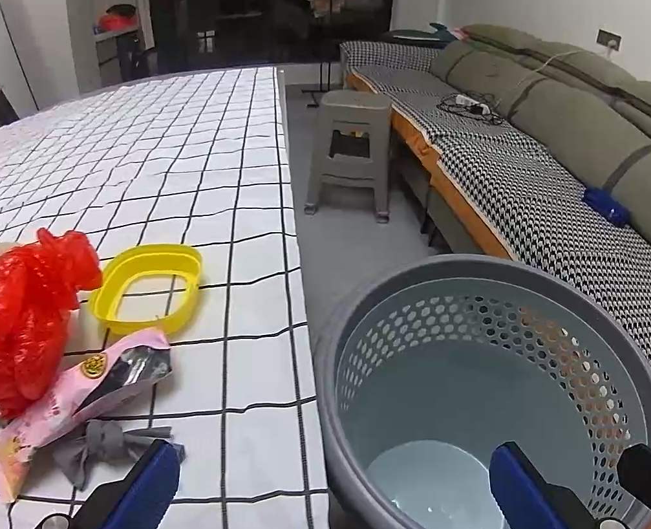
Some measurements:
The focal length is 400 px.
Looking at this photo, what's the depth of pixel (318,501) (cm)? The depth is 13.8 centimetres.
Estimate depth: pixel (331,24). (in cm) That's 313.5 centimetres.
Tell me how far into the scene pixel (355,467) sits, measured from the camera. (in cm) That's 17.8 centimetres.
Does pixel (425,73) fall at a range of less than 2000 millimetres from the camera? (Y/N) N
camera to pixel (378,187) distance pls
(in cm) Depth: 167.4 centimetres.
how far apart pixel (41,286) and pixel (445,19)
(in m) About 3.944 metres, straight-line.
